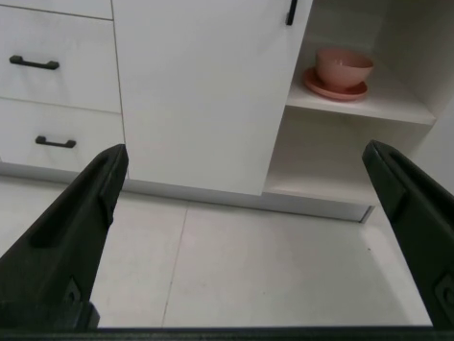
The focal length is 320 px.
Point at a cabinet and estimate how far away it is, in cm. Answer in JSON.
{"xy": [207, 82], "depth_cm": 70.0}
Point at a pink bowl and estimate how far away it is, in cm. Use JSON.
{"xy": [344, 67], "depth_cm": 74.3}
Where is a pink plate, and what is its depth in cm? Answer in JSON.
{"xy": [333, 92], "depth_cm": 76.6}
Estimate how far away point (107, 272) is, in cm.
78.3
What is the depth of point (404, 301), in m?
0.828
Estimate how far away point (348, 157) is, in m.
1.050
